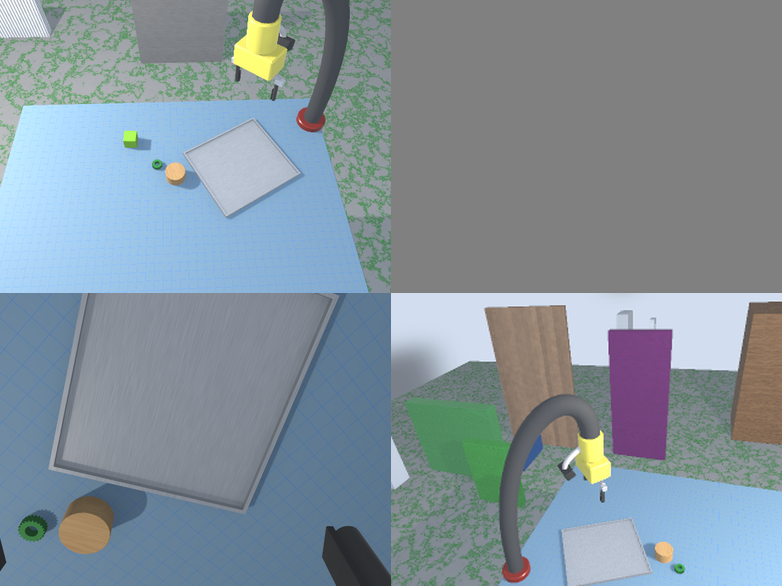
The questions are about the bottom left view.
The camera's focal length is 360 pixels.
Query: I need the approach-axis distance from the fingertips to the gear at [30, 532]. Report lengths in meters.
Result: Approx. 0.278 m.
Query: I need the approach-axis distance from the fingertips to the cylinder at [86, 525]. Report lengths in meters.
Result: Approx. 0.254 m.
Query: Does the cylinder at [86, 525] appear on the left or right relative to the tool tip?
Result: Should be left.
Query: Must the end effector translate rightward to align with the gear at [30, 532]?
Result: no
